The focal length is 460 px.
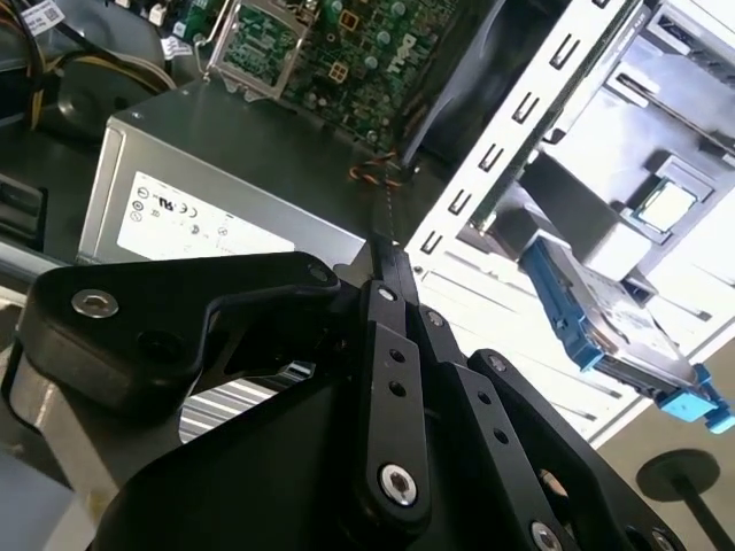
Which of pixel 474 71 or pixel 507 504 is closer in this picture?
pixel 507 504

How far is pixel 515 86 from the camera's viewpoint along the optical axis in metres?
0.169

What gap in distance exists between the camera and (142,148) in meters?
0.198

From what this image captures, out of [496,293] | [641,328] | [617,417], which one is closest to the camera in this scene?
[641,328]

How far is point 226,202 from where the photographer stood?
0.691 ft

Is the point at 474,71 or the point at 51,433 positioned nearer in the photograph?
the point at 51,433

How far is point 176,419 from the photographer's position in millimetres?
72

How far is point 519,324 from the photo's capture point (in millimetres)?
441

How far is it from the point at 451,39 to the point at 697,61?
20.3 cm

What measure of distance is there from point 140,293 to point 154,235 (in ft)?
0.520

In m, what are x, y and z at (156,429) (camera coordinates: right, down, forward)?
(-0.032, 0.024, 0.069)

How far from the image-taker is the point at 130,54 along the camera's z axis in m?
0.315

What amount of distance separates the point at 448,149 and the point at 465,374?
12.8 centimetres

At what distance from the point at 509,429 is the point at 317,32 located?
0.956 ft

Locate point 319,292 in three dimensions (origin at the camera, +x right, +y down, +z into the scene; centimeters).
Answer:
(-1.1, 0.4, 10.5)

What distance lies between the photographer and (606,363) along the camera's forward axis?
0.263 metres

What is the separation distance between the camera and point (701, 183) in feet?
1.145

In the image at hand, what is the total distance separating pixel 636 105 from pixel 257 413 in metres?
0.344

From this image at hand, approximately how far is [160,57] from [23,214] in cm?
16.0

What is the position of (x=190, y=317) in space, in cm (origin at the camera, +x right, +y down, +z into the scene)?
(-3.0, 0.7, 7.7)

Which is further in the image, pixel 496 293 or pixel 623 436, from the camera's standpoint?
pixel 623 436

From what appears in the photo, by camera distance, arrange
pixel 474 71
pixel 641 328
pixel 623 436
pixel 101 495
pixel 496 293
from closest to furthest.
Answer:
pixel 101 495, pixel 474 71, pixel 641 328, pixel 496 293, pixel 623 436

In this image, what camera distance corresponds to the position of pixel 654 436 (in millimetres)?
1727
